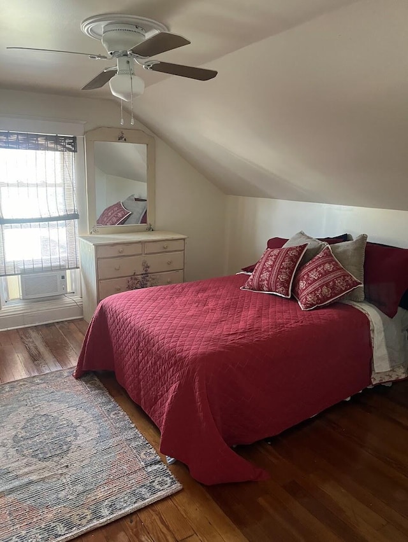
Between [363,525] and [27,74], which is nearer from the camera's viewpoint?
[363,525]

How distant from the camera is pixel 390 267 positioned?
281 centimetres

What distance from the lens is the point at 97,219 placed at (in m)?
4.15

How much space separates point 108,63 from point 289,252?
175cm

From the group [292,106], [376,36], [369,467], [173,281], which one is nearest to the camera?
[376,36]

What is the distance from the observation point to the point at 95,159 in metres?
4.03

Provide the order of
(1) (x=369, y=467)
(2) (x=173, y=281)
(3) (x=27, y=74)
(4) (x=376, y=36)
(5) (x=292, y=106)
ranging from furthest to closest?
(2) (x=173, y=281) → (3) (x=27, y=74) → (5) (x=292, y=106) → (1) (x=369, y=467) → (4) (x=376, y=36)

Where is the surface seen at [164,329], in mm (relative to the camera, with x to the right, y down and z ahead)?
(-230, 337, 2428)

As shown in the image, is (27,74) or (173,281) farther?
(173,281)

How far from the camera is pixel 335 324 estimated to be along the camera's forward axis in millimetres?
2545

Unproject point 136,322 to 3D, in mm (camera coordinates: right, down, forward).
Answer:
(-414, 316, 2588)

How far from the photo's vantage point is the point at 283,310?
2727 mm

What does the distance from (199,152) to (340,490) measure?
3145mm

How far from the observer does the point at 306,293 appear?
2811mm

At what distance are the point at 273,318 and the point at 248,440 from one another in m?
0.73

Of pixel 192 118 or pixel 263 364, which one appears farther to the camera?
pixel 192 118

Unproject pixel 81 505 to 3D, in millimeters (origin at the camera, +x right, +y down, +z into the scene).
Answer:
(-552, 1057, 1890)

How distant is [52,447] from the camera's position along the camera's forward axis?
7.48 feet

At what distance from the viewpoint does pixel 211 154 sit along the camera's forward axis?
399cm

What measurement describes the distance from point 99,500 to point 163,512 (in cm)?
30

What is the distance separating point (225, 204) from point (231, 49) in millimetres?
2647

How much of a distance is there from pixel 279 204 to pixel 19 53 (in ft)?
8.50

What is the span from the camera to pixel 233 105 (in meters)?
2.91
